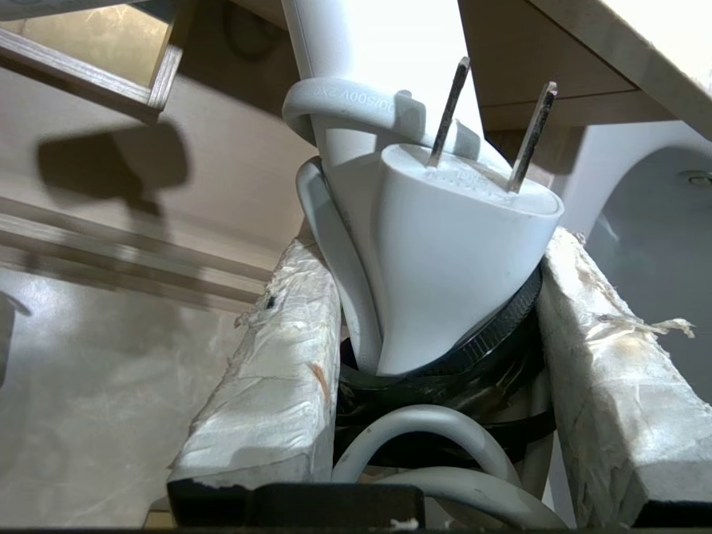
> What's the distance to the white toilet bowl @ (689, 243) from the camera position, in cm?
97.9
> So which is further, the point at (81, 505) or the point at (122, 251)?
point at (81, 505)
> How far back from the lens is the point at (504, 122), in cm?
57.7
